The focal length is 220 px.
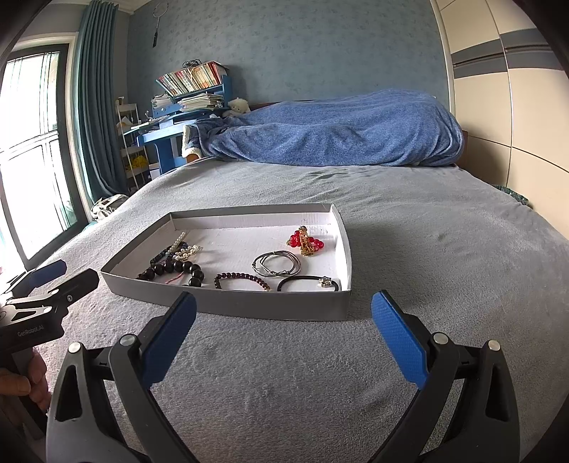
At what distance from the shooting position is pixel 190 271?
0.809 ft

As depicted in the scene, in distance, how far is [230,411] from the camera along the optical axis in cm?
10.9

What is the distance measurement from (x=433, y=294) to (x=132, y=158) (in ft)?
8.002

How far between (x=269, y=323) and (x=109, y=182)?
6.999 ft

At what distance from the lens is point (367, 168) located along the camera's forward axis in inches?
30.28

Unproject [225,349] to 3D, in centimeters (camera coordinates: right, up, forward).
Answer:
(-4.7, -9.6, 15.9)

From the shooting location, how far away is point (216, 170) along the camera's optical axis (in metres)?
0.881

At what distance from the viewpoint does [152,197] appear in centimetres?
58.7

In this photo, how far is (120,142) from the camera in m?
1.581

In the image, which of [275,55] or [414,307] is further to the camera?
[275,55]

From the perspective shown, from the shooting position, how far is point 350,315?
7.19 inches

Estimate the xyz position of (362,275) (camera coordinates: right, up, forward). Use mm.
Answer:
(91, -47, 231)

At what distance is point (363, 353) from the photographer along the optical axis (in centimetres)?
14.5

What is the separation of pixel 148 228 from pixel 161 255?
0.197ft

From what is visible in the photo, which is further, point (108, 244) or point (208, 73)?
point (208, 73)

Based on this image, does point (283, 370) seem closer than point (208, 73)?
Yes

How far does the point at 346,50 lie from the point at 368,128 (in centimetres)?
104.8

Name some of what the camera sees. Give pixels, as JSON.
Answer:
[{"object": "black cord bracelet", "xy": [307, 284]}, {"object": "small dark bead bracelet", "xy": [242, 280]}]
